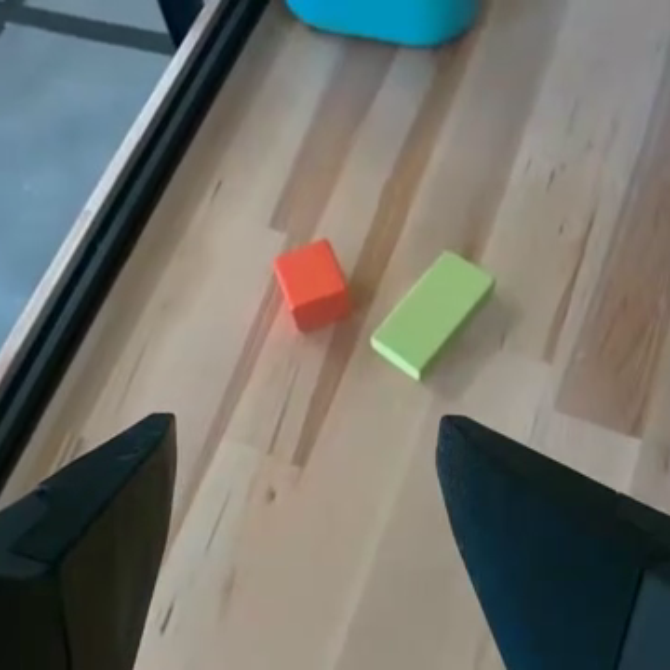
what's the real distance the green bar at pixel column 432, row 311 to the orange cube at pixel column 309, row 281
6.0 cm.
Determine whether the green bar is narrower than 6 cm.
Yes.
The green bar is how far from the camera?
28.6 cm.
Would a ruler show the orange cube as wider than 1 cm?
Yes.
Work out how long the green bar is.
6.2 cm.
How far is the orange cube from me, looking through this camera?
28.8 cm.
